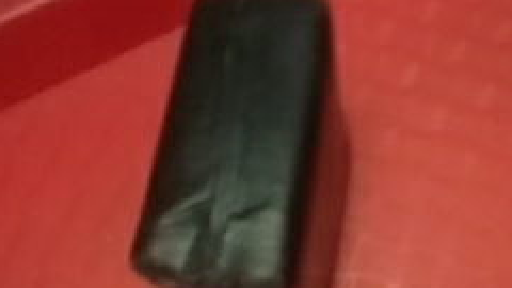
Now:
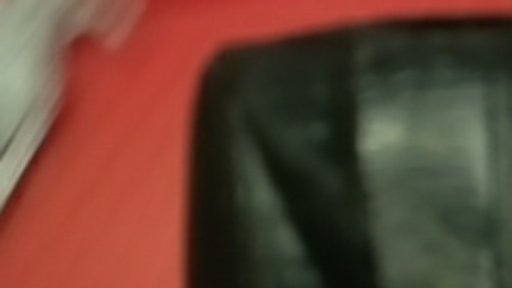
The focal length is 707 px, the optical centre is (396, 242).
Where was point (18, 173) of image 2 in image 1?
out of view
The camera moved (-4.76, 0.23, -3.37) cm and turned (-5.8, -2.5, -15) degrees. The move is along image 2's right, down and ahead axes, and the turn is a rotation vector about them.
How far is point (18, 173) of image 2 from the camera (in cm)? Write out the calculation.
Match in image 1: out of view, so can't triangulate
Depth ≈ 15.9 cm
